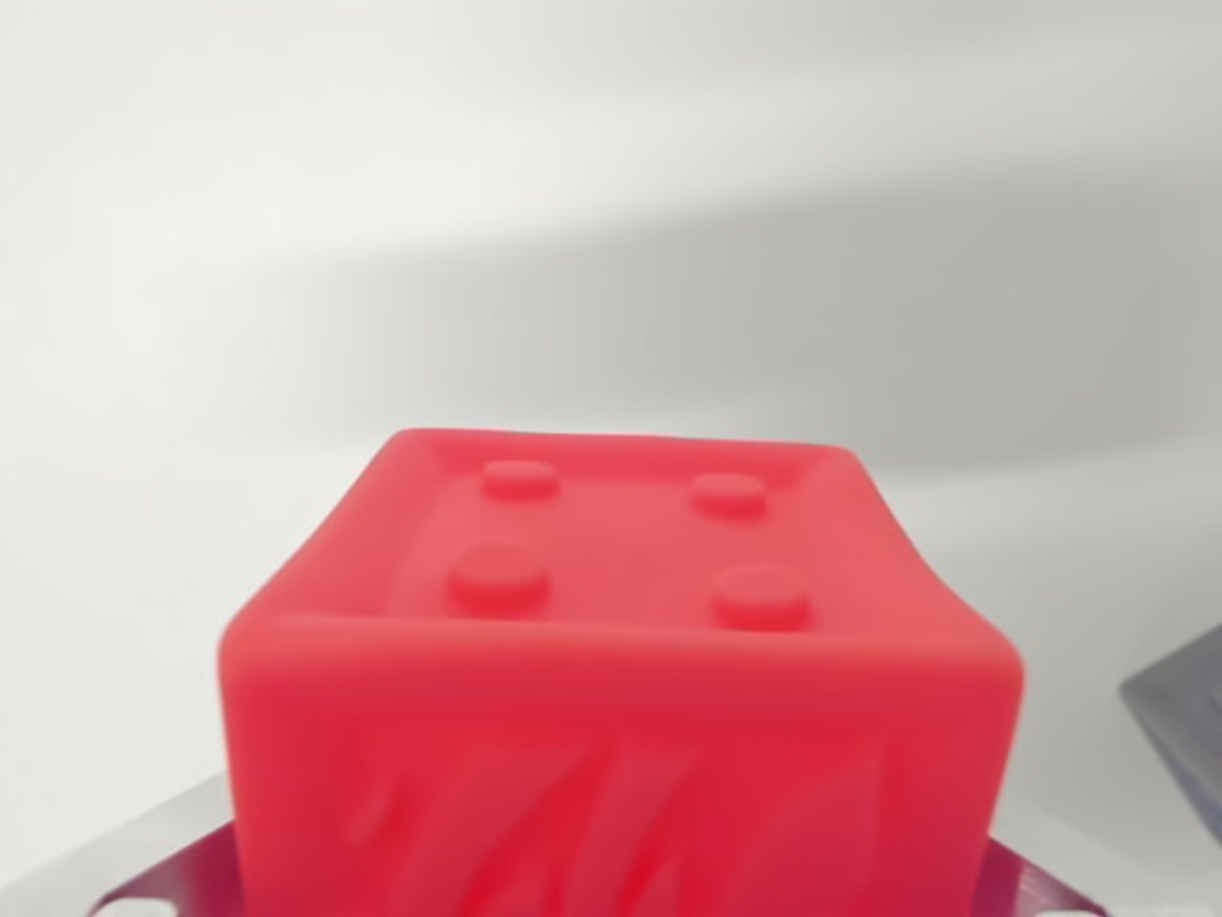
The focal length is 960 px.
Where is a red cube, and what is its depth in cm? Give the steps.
Pixel: (566, 677)
Edges: (222, 674), (1020, 674)
Size in the image = 1020 − 222 = 798 px
Actual size ≈ 5.6 cm
Distance from the camera = focal length × actual size / size in the image = 960 × 5.6 / 798 = 6.7 cm
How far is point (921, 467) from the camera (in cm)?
22.6
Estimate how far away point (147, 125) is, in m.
0.21
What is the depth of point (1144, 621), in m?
0.24
